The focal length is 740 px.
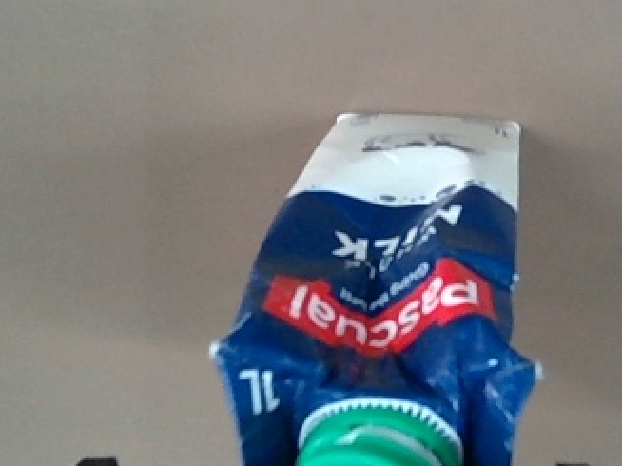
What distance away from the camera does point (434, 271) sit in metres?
0.158

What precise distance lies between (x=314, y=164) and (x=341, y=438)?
0.118 m

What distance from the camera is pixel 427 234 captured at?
176mm

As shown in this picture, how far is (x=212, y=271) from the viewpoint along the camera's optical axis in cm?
34.6

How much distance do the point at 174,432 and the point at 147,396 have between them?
0.024m

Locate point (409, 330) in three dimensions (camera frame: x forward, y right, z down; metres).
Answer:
(0.146, 0.020, 0.019)

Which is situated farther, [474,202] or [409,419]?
[474,202]

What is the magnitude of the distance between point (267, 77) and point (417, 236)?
0.150m

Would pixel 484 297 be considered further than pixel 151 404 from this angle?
No

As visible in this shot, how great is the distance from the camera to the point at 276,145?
0.316m

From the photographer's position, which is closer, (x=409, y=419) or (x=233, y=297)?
(x=409, y=419)

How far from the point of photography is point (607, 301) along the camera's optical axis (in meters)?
0.311

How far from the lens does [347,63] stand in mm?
297

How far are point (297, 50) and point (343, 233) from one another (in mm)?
135

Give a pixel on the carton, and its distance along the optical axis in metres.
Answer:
(387, 383), 0.136 metres

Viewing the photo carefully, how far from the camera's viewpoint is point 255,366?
13.8 cm

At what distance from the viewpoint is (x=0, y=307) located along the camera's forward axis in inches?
14.87

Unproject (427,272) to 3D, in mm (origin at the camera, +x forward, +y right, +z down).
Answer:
(159, 25, 9)
